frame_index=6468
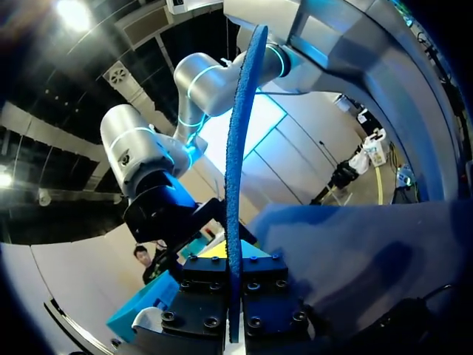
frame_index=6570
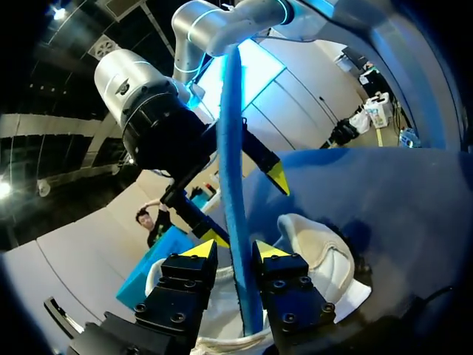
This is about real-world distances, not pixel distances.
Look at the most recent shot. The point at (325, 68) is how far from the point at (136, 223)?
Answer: 4018 mm.
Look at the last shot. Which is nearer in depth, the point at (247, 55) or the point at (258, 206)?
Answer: The point at (258, 206).
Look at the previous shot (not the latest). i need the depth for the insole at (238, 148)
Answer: 68 mm.
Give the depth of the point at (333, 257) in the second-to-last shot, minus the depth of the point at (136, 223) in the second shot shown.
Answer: -1993 mm.
